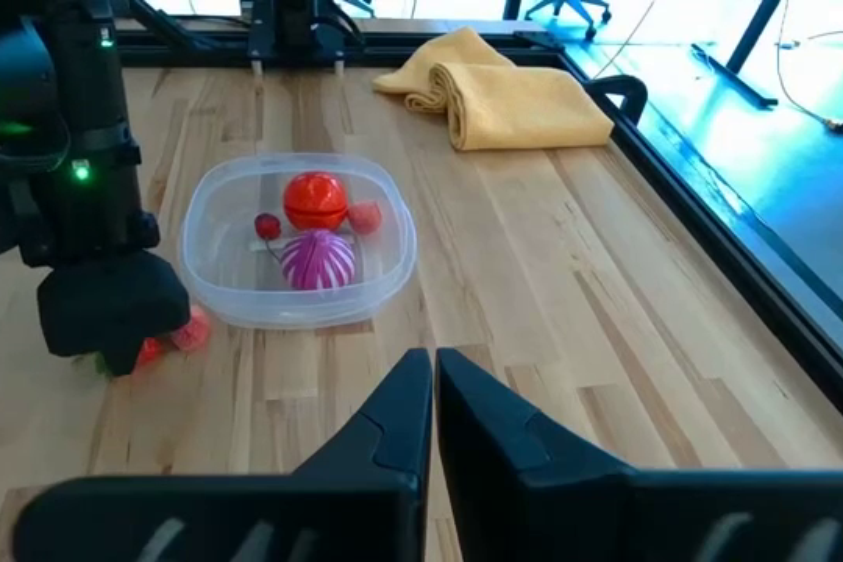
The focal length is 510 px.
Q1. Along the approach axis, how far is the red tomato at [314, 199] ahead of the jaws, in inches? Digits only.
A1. 12

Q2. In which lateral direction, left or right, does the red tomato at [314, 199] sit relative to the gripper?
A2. left

